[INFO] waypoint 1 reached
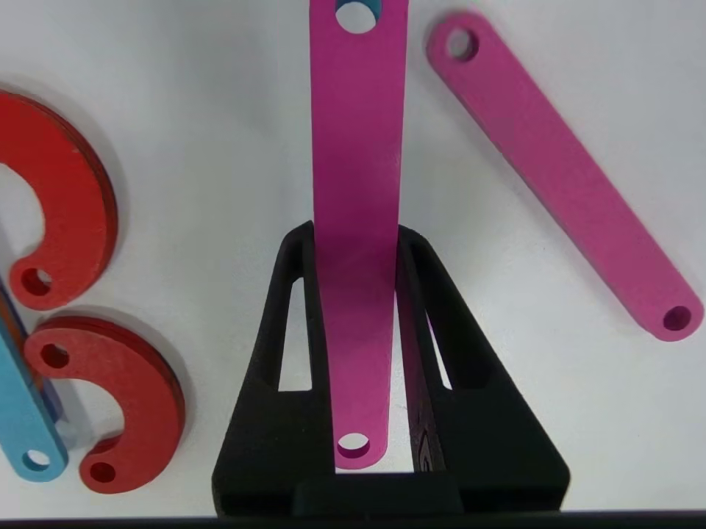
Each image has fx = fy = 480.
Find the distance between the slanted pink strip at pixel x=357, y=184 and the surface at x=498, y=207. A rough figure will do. 6 centimetres
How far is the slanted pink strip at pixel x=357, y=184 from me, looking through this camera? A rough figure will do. 11 centimetres
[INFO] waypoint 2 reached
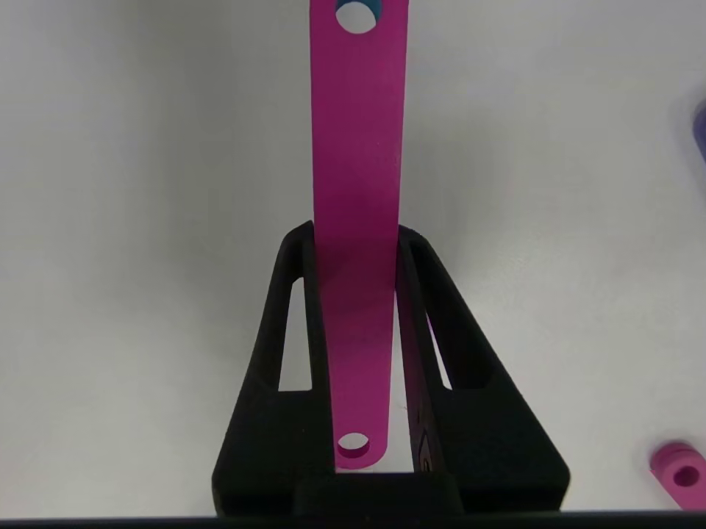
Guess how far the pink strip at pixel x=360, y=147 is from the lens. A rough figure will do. 11 centimetres
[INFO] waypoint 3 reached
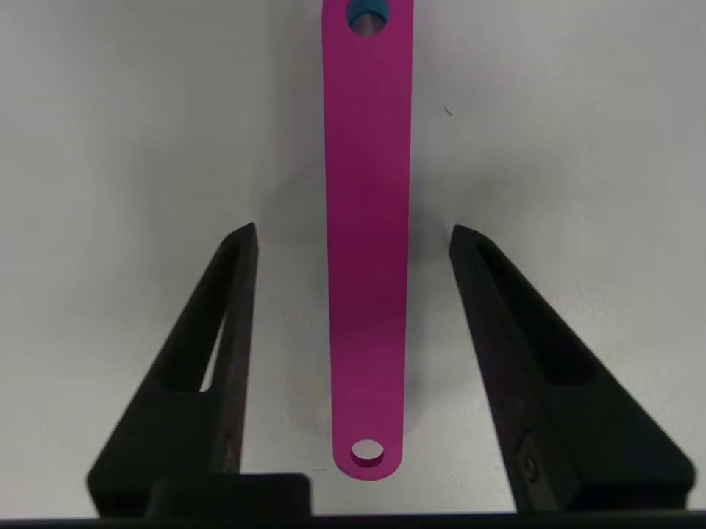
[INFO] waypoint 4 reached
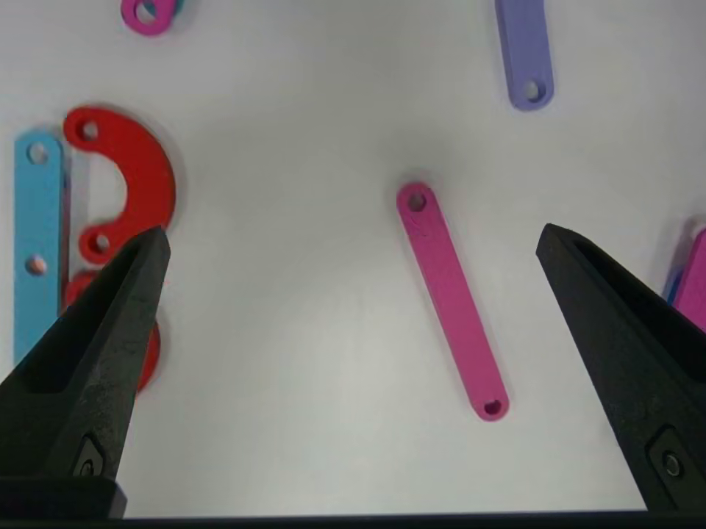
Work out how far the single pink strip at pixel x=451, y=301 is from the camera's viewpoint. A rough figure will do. 23 centimetres
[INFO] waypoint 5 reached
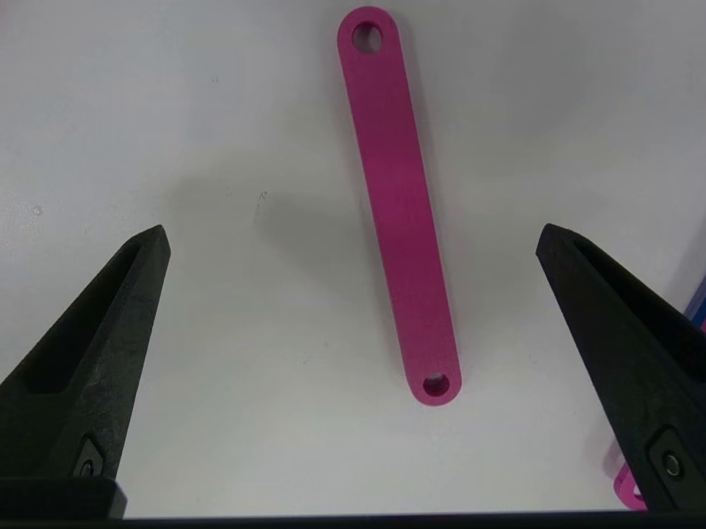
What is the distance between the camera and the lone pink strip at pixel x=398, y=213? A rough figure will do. 15 centimetres
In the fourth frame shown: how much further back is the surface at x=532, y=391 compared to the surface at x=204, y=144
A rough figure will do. 4 centimetres
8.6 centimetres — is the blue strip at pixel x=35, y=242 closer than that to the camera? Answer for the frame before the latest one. nope
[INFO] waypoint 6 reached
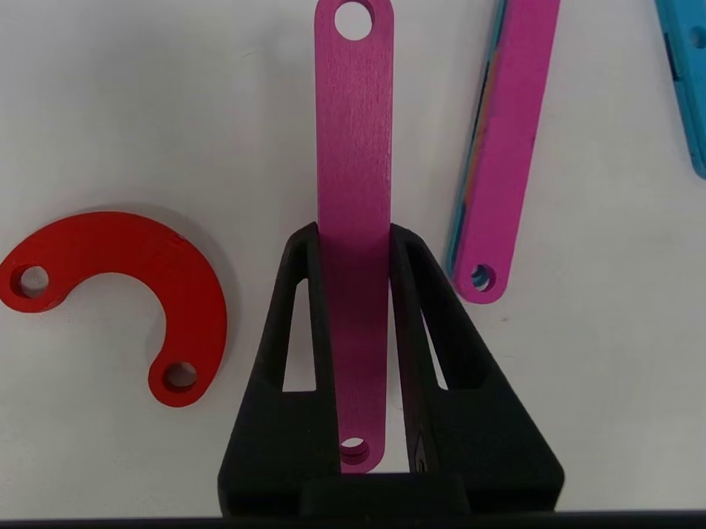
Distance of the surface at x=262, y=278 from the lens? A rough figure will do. 15 centimetres
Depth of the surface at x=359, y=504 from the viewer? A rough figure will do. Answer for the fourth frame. 26 centimetres
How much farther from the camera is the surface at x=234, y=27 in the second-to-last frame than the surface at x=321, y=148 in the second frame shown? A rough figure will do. 3 centimetres
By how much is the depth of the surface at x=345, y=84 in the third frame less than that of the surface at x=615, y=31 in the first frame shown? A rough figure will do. 3 centimetres
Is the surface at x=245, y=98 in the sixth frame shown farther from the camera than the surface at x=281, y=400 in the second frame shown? yep
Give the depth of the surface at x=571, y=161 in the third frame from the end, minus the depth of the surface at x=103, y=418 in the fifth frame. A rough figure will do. 15 centimetres
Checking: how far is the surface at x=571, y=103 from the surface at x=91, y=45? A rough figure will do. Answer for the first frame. 14 centimetres
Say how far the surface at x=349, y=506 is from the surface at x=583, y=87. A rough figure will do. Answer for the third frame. 14 centimetres
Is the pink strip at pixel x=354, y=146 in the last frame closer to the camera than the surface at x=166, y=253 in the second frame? yep
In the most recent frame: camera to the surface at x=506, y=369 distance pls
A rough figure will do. 18 centimetres
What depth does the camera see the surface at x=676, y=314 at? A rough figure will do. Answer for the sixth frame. 20 centimetres
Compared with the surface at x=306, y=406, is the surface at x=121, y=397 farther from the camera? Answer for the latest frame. yep
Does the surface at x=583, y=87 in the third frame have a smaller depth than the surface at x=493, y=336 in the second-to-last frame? yep
